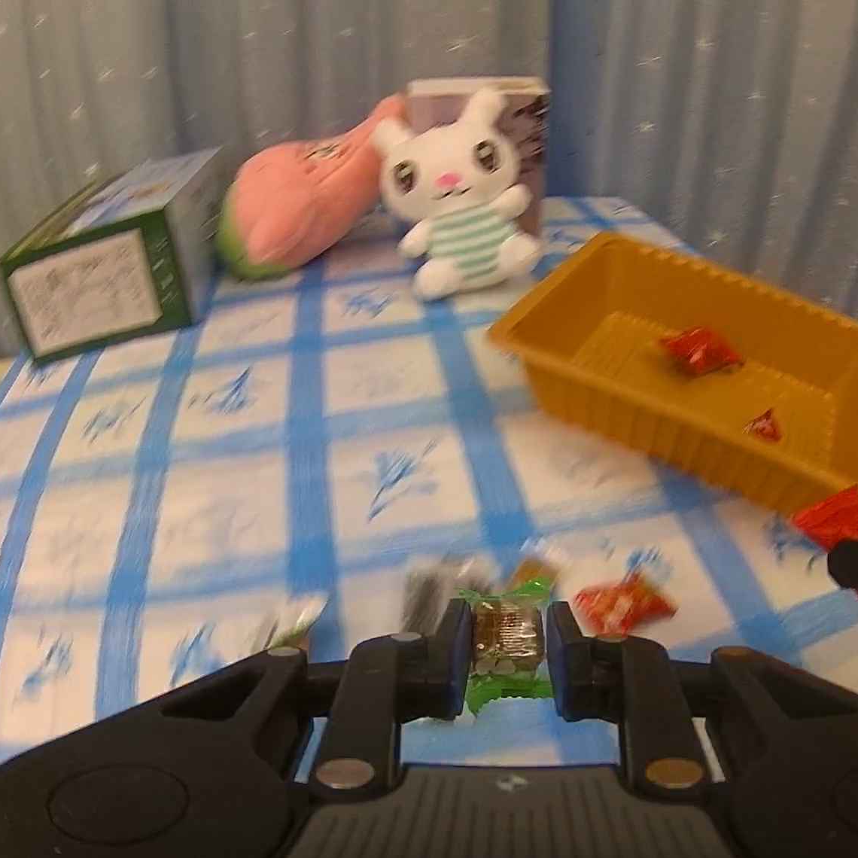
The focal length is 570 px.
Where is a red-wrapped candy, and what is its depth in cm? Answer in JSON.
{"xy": [703, 351], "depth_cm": 41.1}
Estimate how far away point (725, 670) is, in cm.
8.5
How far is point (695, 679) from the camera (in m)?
0.090
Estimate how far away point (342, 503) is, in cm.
33.4
